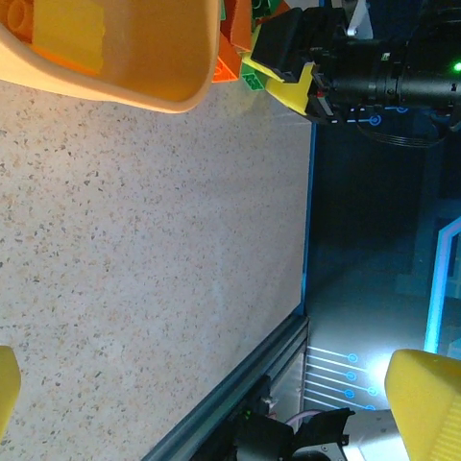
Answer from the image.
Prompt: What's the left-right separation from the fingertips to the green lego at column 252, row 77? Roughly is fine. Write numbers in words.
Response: fifty-one millimetres right

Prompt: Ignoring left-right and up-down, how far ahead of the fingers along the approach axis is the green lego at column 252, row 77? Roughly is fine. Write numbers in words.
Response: three hundred fifty-six millimetres

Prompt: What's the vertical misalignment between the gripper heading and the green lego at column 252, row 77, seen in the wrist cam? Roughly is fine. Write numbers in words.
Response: thirty-eight millimetres up

